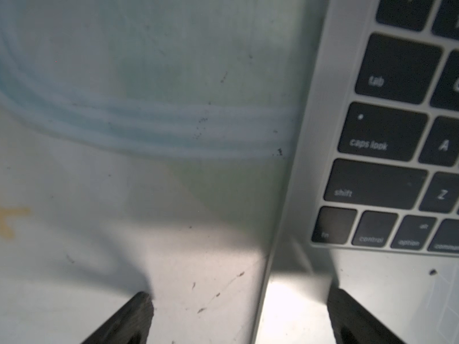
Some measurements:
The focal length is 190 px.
Q: In image space from the wrist cam, does the gripper go up or down toward the laptop?
A. up
B. down
A: A.
Q: side-to-side offset of the laptop from fingertips
A. left 7 centimeters
B. right 7 centimeters
A: B.
